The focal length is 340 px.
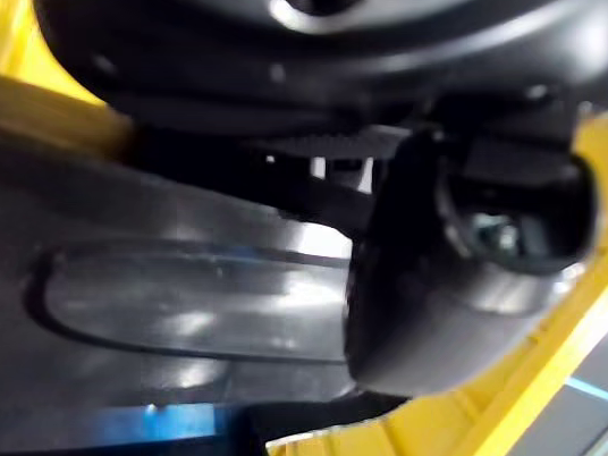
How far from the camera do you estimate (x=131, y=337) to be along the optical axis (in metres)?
0.097

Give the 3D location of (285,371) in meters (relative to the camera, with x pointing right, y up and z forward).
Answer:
(-0.007, -0.056, 0.130)

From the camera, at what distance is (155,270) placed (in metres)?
0.090

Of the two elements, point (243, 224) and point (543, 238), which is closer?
point (543, 238)

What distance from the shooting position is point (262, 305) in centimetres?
10.8

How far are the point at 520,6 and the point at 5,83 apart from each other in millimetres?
103

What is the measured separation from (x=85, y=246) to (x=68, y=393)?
0.169ft

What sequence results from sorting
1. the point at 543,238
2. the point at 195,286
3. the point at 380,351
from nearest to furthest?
1. the point at 543,238
2. the point at 380,351
3. the point at 195,286

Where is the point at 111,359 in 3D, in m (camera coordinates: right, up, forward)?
(-0.057, -0.039, 0.099)

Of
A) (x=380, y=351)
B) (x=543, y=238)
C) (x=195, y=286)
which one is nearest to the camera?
(x=543, y=238)

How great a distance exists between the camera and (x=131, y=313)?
9.4cm

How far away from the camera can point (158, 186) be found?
0.255ft

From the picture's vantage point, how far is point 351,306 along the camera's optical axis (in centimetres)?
7.9

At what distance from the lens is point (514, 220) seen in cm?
5.1

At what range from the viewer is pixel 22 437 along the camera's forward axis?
0.329 feet

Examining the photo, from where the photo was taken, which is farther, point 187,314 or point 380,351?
point 187,314

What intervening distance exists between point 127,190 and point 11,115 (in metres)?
0.026

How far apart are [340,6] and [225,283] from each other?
2.97 inches

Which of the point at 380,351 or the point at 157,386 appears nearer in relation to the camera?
the point at 380,351

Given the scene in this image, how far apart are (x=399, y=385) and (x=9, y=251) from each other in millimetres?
93

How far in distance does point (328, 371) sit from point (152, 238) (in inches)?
3.72

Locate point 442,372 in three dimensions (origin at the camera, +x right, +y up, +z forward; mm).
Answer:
(28, -29, 68)

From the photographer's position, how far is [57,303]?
85mm
